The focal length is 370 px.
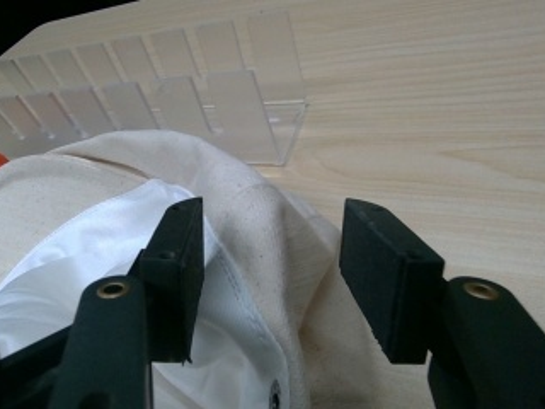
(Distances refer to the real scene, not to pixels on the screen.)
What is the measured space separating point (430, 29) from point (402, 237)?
0.873 ft

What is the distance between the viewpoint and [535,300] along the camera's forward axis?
15.1cm

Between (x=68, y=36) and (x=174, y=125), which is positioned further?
(x=68, y=36)

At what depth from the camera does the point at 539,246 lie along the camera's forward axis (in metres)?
0.165

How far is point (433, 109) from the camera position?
0.762 feet

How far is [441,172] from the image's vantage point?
201 mm

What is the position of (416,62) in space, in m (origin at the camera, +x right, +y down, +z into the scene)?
(0.100, -0.100, 0.267)

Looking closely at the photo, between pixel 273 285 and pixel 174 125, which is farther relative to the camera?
pixel 174 125

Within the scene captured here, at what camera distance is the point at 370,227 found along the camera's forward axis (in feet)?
0.284

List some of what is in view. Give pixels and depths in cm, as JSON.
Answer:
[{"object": "rack", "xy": [162, 103], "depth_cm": 21.9}]

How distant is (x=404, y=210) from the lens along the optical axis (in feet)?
0.629

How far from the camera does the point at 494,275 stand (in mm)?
161

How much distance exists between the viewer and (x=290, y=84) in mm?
272

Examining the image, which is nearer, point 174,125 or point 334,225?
point 334,225

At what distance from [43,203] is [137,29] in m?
0.348

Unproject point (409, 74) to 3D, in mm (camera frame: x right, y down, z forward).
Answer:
(93, -89, 260)

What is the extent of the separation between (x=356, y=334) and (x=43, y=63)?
32.6 cm

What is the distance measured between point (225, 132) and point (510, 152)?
0.504 ft
